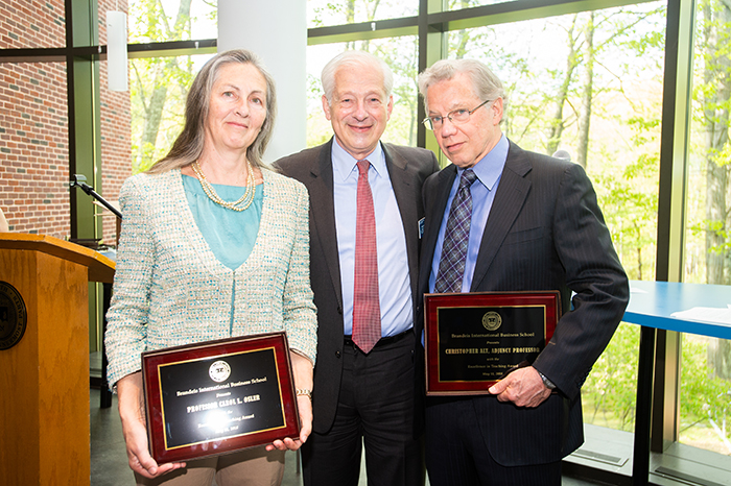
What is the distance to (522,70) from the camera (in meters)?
3.81

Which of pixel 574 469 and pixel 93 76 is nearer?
pixel 574 469

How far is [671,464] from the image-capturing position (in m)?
3.32

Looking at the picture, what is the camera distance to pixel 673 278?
3.28 meters

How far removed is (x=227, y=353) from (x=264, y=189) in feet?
1.73

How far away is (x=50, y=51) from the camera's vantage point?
527cm

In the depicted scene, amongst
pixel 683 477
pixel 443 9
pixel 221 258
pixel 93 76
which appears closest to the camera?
pixel 221 258

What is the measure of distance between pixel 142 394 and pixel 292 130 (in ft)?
7.63

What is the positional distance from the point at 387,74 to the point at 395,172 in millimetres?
396

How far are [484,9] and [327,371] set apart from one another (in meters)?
2.91

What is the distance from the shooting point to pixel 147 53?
5141 mm

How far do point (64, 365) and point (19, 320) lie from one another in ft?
0.86

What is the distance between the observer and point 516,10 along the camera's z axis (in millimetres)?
3576

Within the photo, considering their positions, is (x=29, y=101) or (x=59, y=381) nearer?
(x=59, y=381)

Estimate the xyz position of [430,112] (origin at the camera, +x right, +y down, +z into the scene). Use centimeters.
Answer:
(23, -46, 183)

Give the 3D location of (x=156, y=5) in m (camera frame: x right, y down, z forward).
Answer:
(-2.14, -2.43, 5.38)

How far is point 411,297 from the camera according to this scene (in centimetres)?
202

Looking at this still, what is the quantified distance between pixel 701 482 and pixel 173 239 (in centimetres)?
341

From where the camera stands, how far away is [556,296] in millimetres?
1526

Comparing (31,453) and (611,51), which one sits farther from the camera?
(611,51)

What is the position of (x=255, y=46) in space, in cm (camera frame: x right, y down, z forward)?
(-69, -124, 331)

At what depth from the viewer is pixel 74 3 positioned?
16.8 feet

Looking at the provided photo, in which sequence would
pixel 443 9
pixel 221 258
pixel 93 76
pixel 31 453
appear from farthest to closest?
1. pixel 93 76
2. pixel 443 9
3. pixel 31 453
4. pixel 221 258
